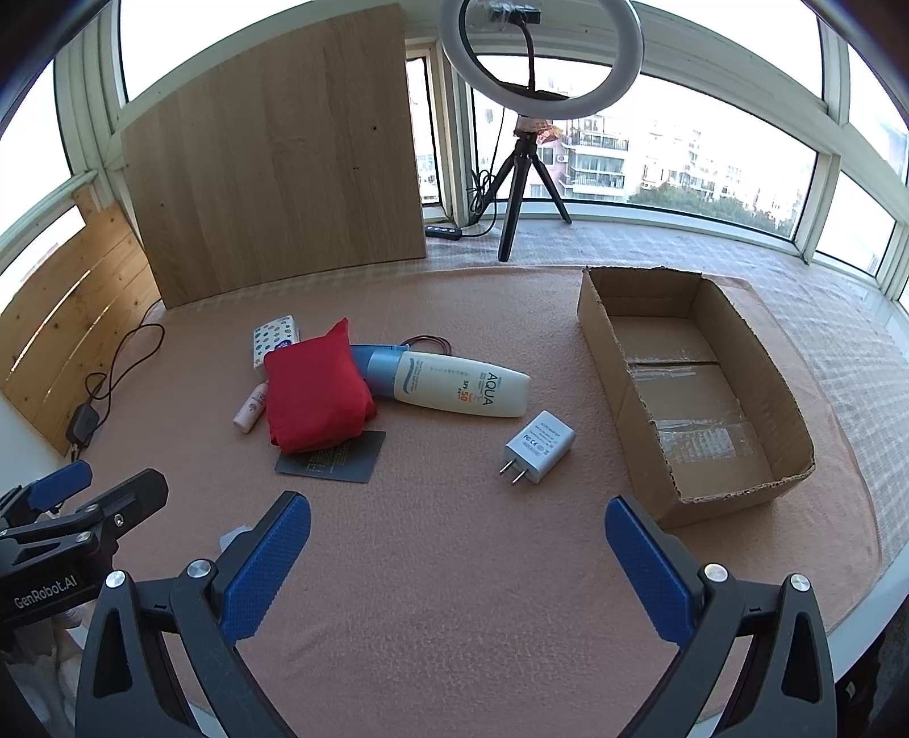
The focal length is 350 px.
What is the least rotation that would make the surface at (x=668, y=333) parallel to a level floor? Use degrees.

1 degree

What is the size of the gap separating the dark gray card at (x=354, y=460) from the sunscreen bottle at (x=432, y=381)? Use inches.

1.2 in

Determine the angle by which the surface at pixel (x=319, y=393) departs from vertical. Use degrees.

73 degrees

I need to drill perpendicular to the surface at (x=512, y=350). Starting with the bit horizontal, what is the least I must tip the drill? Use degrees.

90 degrees

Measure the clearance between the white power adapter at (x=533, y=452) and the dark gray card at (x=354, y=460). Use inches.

4.1 in

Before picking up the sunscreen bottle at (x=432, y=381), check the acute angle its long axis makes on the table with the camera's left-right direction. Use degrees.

14 degrees

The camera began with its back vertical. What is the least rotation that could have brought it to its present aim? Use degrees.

47 degrees

